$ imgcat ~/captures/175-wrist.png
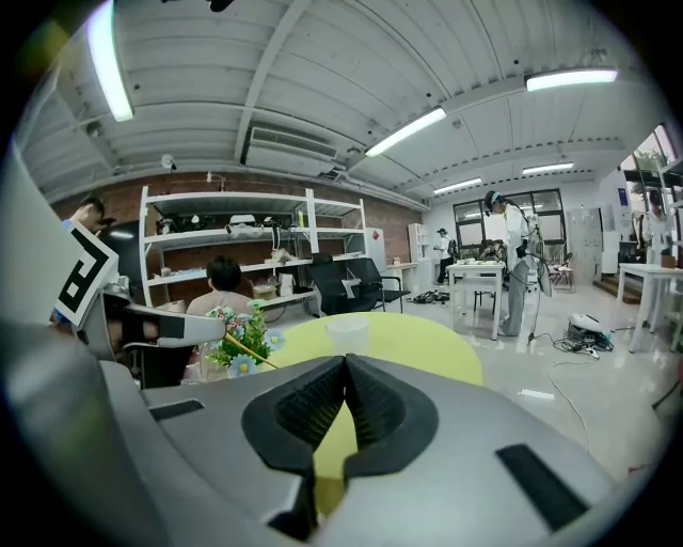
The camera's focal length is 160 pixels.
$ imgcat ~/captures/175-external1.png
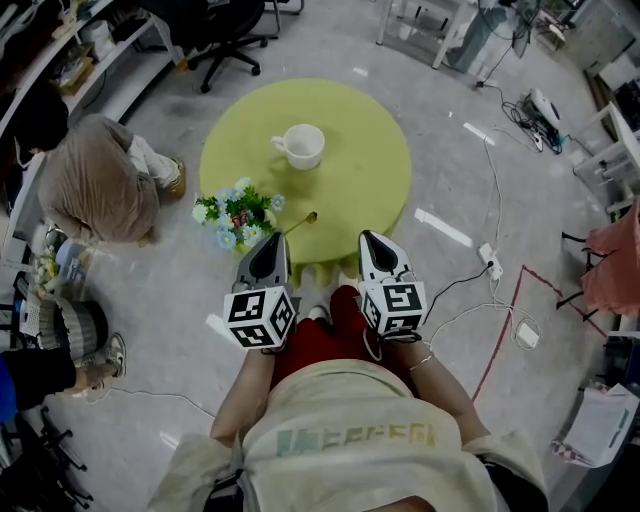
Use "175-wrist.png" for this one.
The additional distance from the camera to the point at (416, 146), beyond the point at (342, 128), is 0.49 m.
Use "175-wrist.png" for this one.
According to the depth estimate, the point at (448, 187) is 3.84 m from the camera.
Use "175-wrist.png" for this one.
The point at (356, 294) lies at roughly 2.78 m from the camera.
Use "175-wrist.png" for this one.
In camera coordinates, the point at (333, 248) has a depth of 3.45 m.
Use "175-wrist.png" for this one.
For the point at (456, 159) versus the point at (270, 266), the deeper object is the point at (456, 159).
